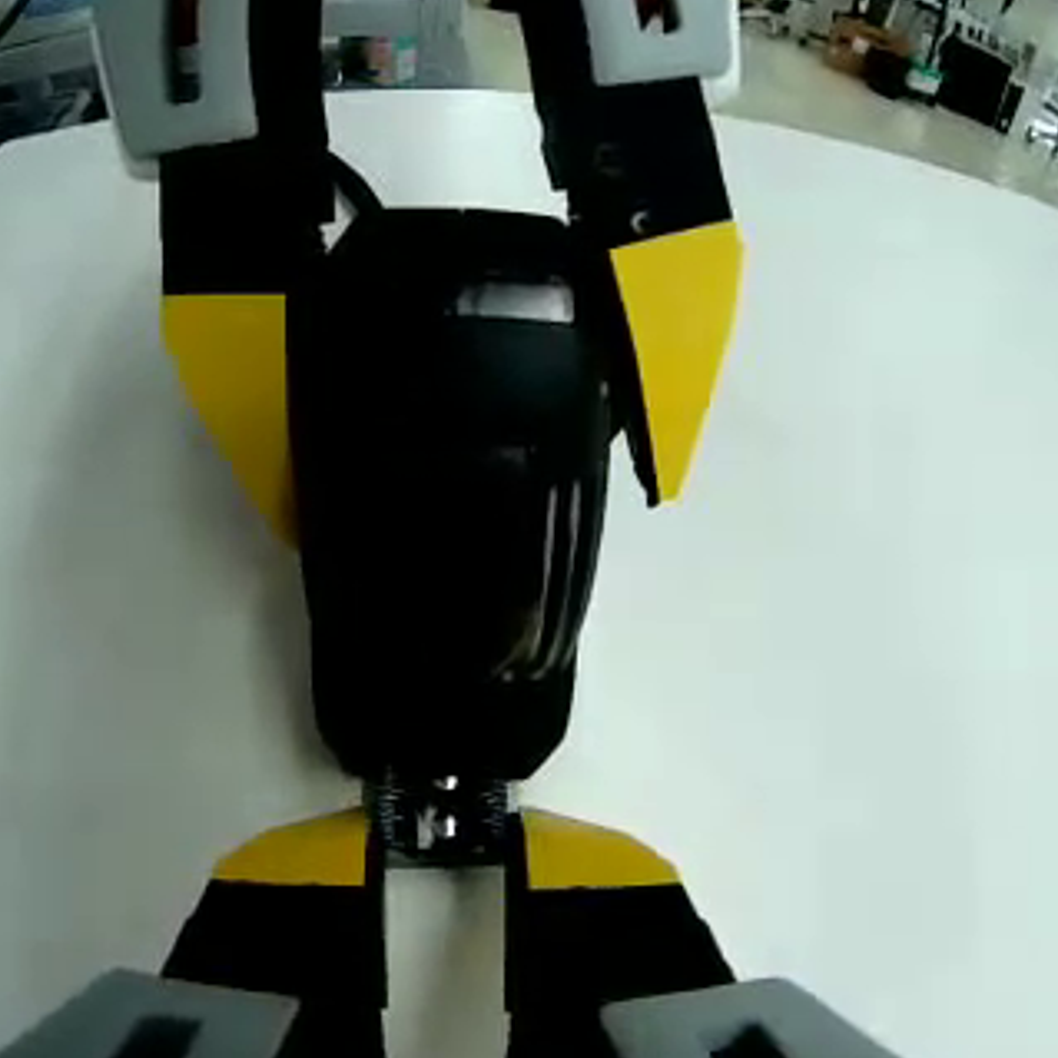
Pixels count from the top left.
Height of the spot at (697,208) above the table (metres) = 0.094
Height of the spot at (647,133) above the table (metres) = 0.103
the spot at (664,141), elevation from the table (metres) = 0.102
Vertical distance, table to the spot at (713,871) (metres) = 0.000
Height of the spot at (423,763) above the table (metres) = 0.029
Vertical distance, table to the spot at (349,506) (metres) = 0.061
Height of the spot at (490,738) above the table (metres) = 0.034
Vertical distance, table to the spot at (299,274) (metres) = 0.082
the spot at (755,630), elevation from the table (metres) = 0.000
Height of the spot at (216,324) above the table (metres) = 0.076
